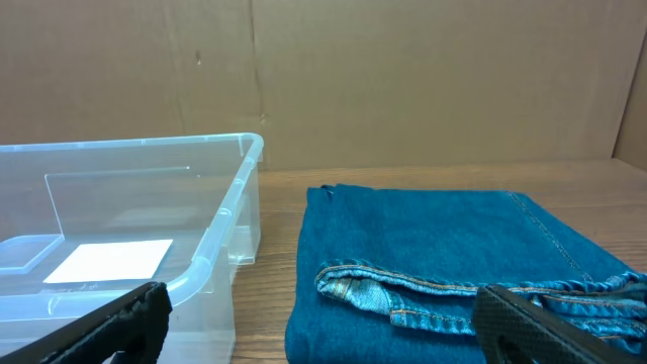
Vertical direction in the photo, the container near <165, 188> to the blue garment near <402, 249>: down.
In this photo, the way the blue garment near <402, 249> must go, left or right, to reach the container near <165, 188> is left.
